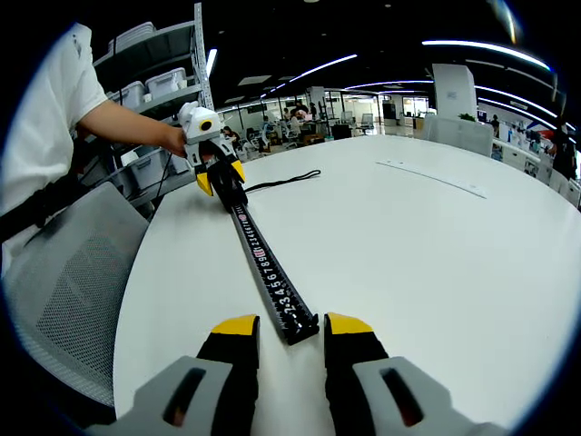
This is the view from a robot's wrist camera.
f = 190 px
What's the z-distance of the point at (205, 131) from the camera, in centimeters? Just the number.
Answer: 31.9
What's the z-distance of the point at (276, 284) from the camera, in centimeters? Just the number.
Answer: 15.2
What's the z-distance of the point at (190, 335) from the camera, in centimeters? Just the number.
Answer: 12.6
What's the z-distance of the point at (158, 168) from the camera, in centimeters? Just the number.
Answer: 108.8
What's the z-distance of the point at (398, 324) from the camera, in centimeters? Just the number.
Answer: 11.0
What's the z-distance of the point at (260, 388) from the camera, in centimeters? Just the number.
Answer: 8.8
